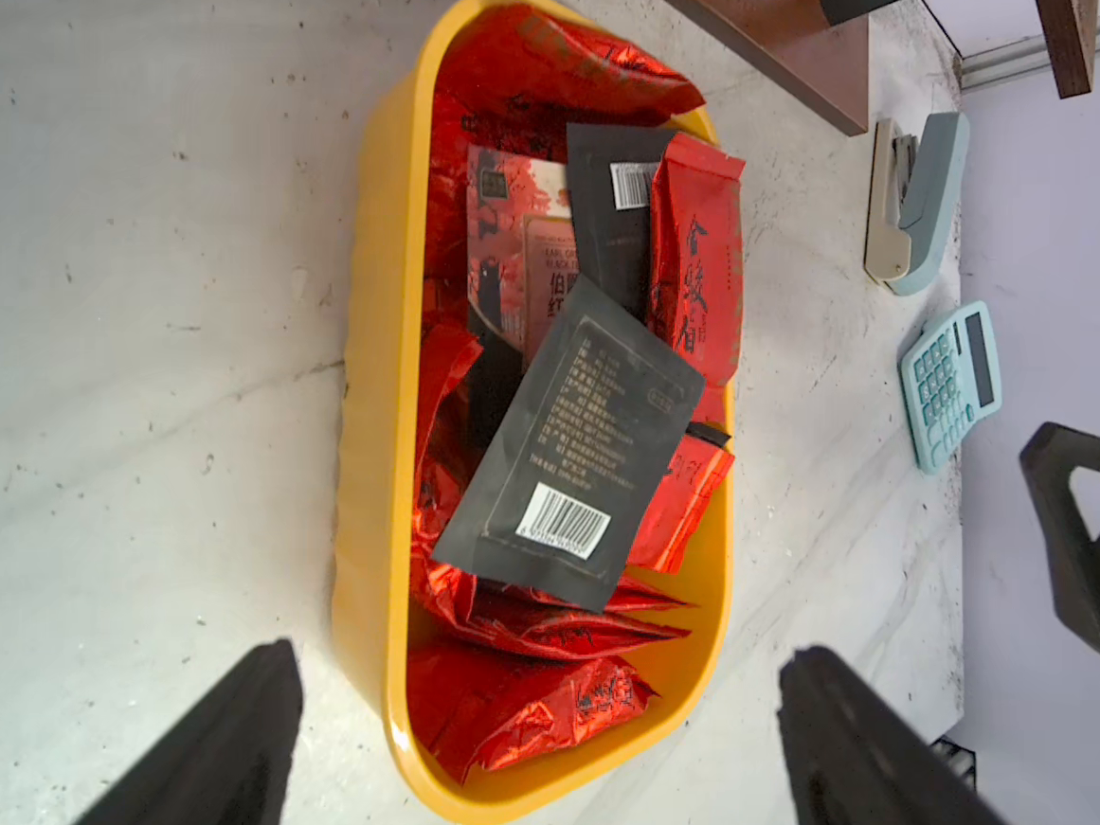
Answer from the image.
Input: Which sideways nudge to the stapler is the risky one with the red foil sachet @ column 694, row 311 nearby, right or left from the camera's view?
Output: left
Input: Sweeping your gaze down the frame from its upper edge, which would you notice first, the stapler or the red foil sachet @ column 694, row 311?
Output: the stapler
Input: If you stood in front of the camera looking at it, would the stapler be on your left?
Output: yes
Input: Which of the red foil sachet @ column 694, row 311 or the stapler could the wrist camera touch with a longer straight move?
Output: the stapler
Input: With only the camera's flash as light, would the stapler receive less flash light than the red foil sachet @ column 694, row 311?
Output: yes
